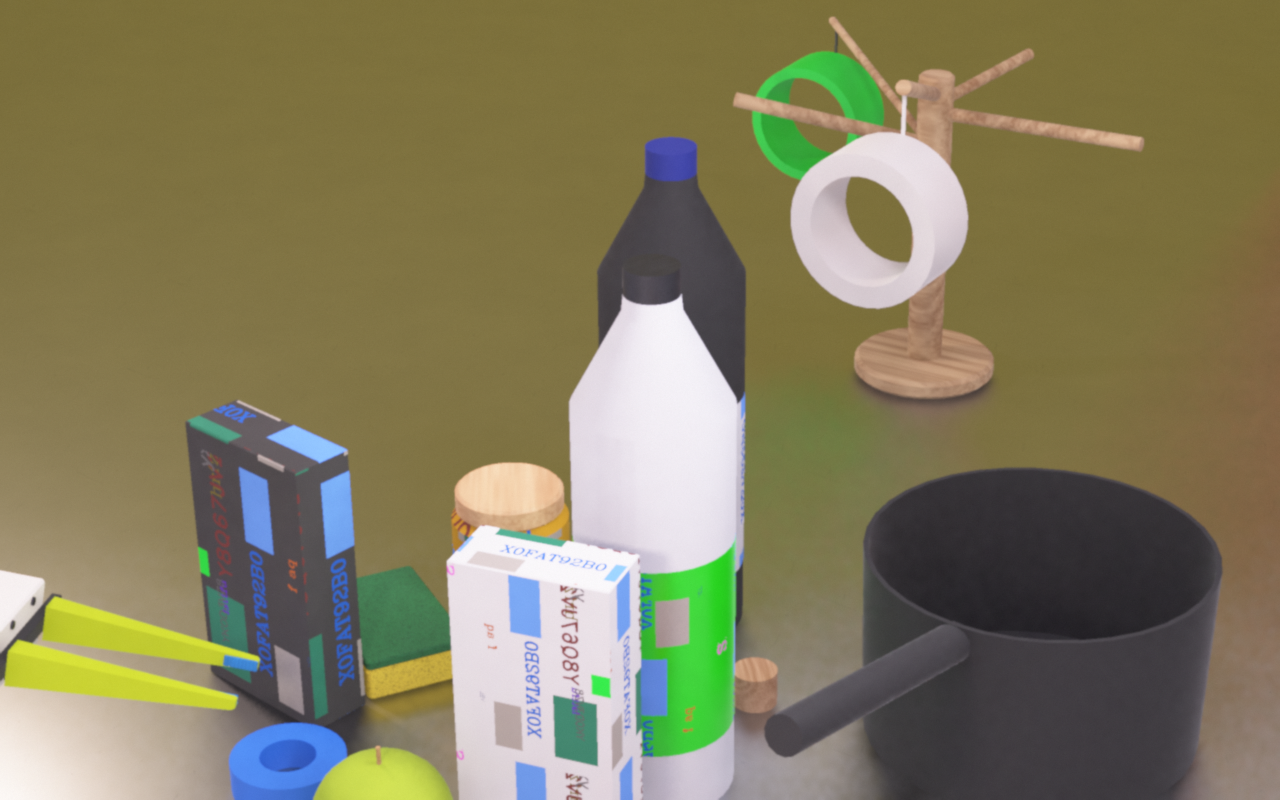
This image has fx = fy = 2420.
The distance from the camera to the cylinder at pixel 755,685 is 1.4 m.
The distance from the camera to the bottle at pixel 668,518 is 1.3 m.
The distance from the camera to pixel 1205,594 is 1.4 m.
